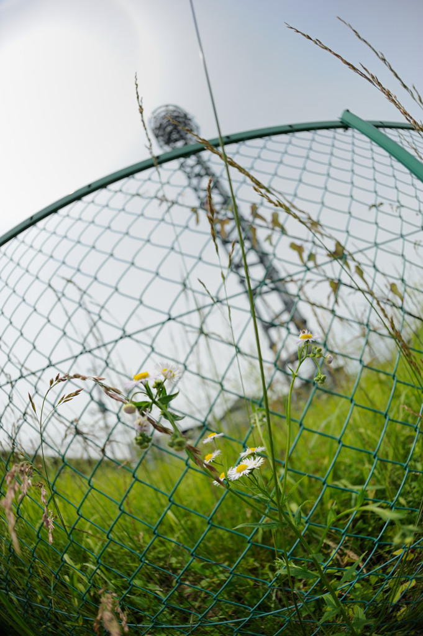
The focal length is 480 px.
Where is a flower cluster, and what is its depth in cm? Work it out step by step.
Pixel: (153, 400)
Edges: (148, 447), (154, 365)
Size in pixels = sqrt((154 - 148)^2 + (447 - 365)^2) = 82 px
True size ≈ 5.9 cm
Distance from the camera = focal length * true size / size in pixels = 480 * 5.9 / 82 = 34.5 cm
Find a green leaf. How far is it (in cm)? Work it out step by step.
Pixel: (261, 525)
Edges: (232, 528), (286, 524)
Size in pixels = sqrt((286 - 232)^2 + (528 - 524)^2) = 54 px
True size ≈ 4.3 cm
Distance from the camera = focal length * true size / size in pixels = 480 * 4.3 / 54 = 38.2 cm
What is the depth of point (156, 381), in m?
0.344
